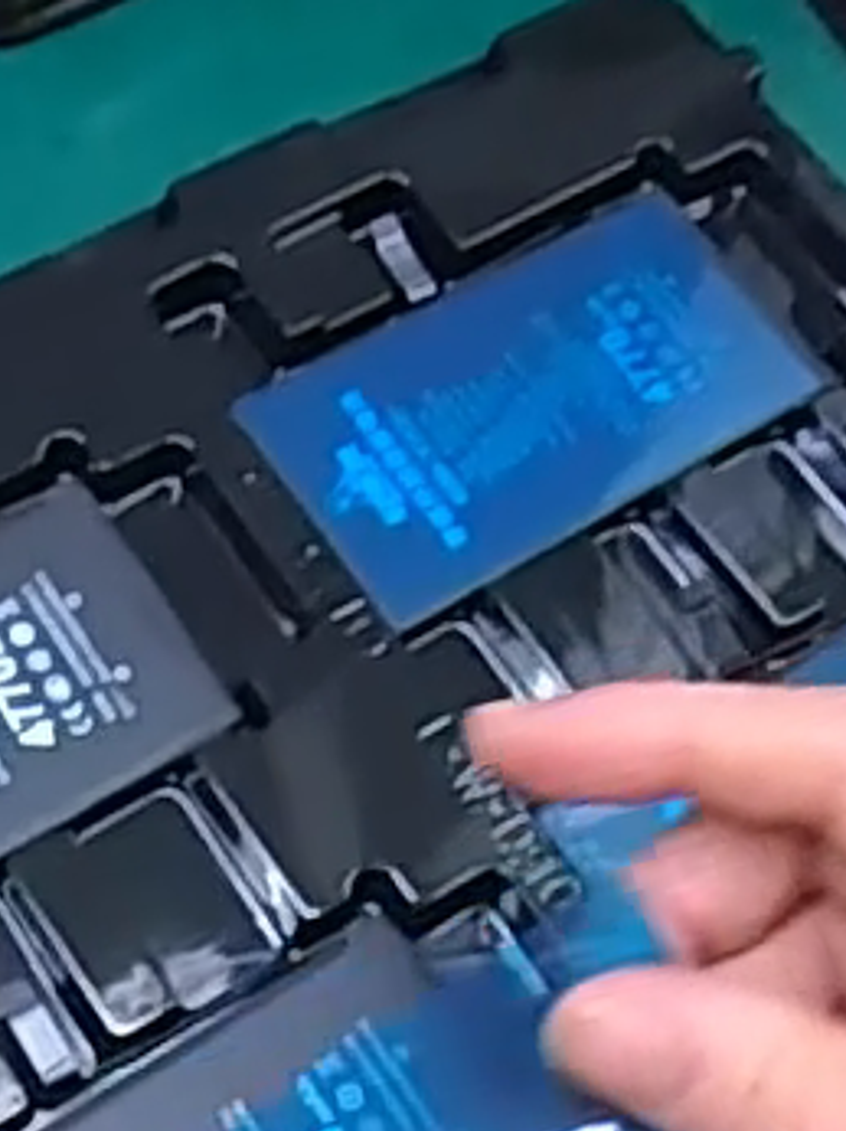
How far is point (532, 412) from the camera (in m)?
0.334
